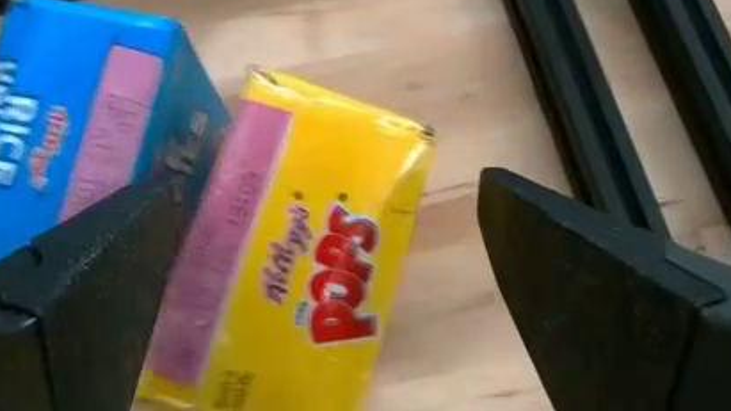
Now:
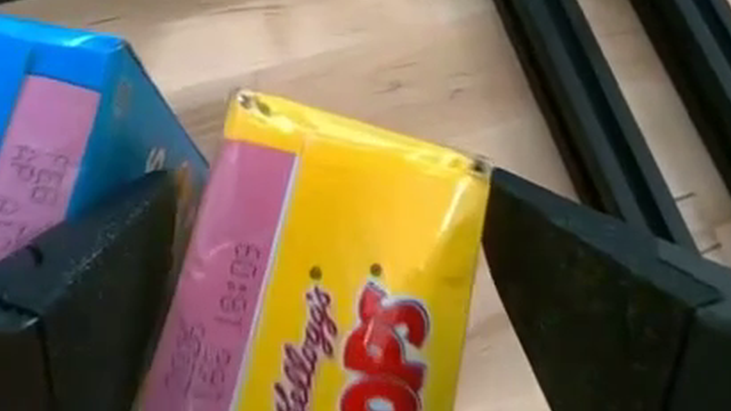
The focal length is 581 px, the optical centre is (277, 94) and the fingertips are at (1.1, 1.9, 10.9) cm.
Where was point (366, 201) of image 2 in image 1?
[341, 149]
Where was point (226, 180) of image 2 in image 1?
[243, 128]
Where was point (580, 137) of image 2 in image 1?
[576, 140]
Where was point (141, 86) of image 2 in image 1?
[191, 60]
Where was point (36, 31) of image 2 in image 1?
[116, 15]
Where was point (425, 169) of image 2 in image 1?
[389, 131]
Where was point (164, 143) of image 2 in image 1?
[206, 107]
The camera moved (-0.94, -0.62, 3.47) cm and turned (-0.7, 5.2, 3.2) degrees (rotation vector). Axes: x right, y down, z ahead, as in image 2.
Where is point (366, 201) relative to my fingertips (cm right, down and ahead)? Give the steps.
Same point in image 1: (341, 149)
Lens distortion: small
With the camera's turn undone = (341, 149) rotated by (0.7, -5.2, -3.2) degrees = (291, 139)
Shift in x = 291 - 366 = -75 px
Pixels from centre = 291 - 277 = 14 px
Depth = (focal length * move right - pixels from centre * move ahead) / shift = (581 * (-0.94) - 14 * 3.47) / (-75) = (-546.14 - 48.58) / (-75) = -594.72 / (-75) = 7.9 cm
Right of the camera = (x - centre x) * depth / focal length = (366 - 277) * 7.9 / 581 = 1.2 cm
Down from the camera = (y - centre y) * depth / focal length = (201 - 94) * 7.9 / 581 = 1.5 cm
From the fingertips = (right, down, depth) - fingertips = (1.2, 1.5, 7.9) - (1.1, 1.9, 10.9) = (0.1, -0.4, -3.0) cm
Is that point where the fingertips would close? maybe
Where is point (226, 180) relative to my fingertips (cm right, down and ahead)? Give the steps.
Same point in image 1: (243, 128)
Lens distortion: small
With the camera's turn undone = (243, 128) rotated by (0.7, -5.2, -3.2) degrees = (192, 125)
Shift in y = 125 - 180 = -55 px
Pixels from centre = 125 - 94 = 31 px
Depth = (focal length * move down - pixels from centre * move ahead) / shift = (581 * (-0.62) - 31 * 3.47) / (-55) = (-360.22 - 107.57) / (-55) = -467.79 / (-55) = 8.5 cm
Right of the camera = (x - centre x) * depth / focal length = (226 - 277) * 8.5 / 581 = -0.7 cm
Down from the camera = (y - centre y) * depth / focal length = (180 - 94) * 8.5 / 581 = 1.3 cm
From the fingertips = (right, down, depth) - fingertips = (-0.7, 1.3, 8.5) - (1.1, 1.9, 10.9) = (-1.8, -0.6, -2.4) cm
Is that point where the fingertips would close? maybe
